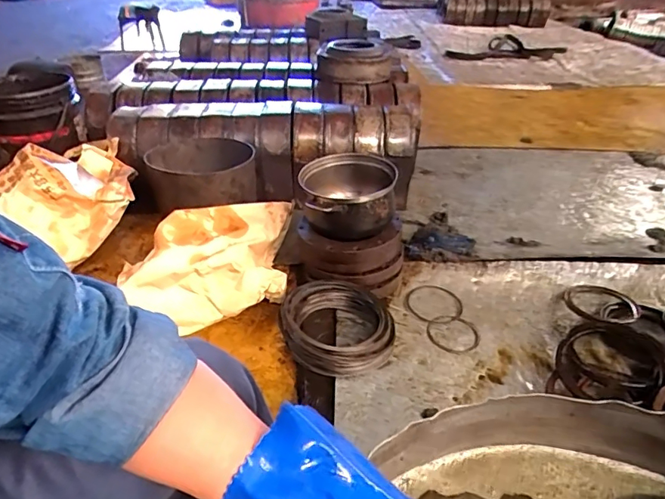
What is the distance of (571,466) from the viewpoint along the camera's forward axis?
0.47m

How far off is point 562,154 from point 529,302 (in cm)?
72.5

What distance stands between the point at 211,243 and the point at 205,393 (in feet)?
2.20

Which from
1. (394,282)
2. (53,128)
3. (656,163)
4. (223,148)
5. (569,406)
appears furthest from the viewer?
(656,163)

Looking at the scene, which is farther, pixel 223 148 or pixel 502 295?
pixel 223 148

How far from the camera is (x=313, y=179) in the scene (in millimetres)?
1074

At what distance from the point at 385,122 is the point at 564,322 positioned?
0.64 meters

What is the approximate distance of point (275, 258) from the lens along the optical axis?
114.9 centimetres

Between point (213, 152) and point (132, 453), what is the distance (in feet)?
3.21

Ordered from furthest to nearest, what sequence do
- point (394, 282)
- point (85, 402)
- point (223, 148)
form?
point (223, 148) > point (394, 282) > point (85, 402)

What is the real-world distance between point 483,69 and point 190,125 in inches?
60.48

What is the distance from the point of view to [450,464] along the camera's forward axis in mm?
478

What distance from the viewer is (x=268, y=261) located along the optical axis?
1129 millimetres

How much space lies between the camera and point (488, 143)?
164.2 cm

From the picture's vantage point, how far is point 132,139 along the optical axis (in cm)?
128.8

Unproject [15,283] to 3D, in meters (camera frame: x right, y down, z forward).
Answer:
(-0.162, 0.018, 0.243)

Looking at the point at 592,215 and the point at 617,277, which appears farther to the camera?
the point at 592,215

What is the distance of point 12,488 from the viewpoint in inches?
12.92

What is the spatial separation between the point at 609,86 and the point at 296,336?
173.0 cm

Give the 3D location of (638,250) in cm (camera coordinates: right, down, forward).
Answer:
(75.3, 0.3, 116.9)

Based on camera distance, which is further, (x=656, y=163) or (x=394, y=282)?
(x=656, y=163)

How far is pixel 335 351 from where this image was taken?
0.84m

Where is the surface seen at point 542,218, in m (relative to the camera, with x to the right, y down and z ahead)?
(0.573, -0.084, 1.296)
